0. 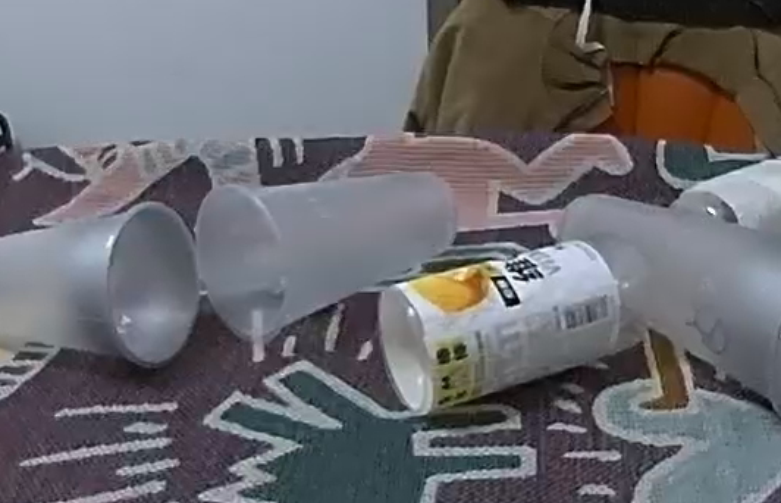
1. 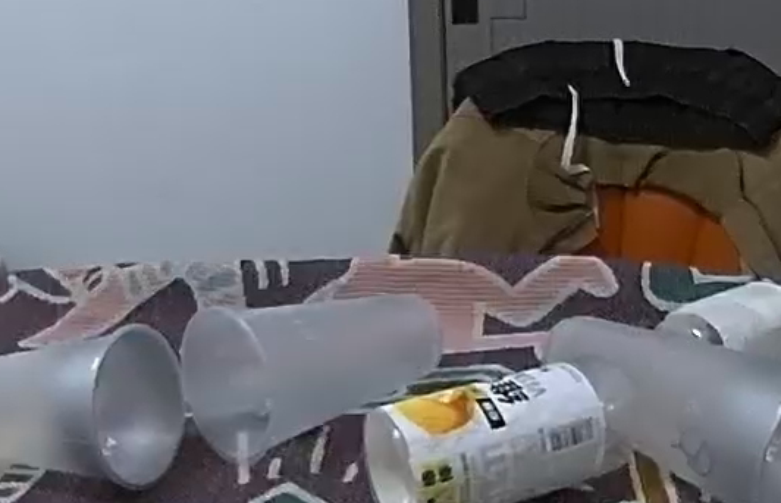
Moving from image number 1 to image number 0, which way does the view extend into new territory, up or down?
down

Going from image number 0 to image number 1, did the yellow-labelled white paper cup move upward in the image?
no

